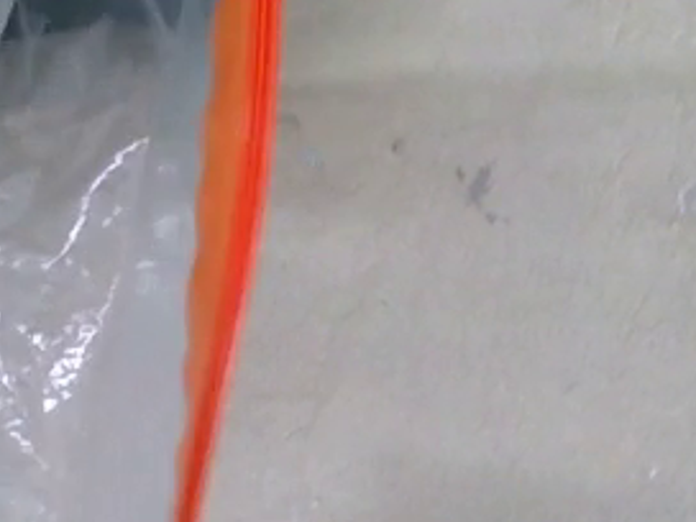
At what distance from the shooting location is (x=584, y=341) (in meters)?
0.303

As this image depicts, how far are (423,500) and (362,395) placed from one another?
0.113 ft

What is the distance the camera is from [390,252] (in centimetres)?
32.8

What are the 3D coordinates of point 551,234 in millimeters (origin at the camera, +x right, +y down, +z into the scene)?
(53, -7, 315)

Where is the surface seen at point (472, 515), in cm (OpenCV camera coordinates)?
(3.1, 6.7, 29.7)

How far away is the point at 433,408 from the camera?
309 mm

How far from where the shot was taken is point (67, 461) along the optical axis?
34.7 centimetres

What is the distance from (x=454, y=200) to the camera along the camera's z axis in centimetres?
32.7

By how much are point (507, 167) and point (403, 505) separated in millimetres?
98

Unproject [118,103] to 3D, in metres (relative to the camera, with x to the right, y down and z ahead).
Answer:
(-0.079, -0.054, 0.379)

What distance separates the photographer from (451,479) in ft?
0.991

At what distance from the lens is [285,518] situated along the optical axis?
0.312 meters

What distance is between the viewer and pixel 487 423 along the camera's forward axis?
30.4 cm

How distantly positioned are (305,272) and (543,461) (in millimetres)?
88

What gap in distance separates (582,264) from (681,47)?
0.065 meters

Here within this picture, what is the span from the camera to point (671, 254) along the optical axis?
30.4 cm
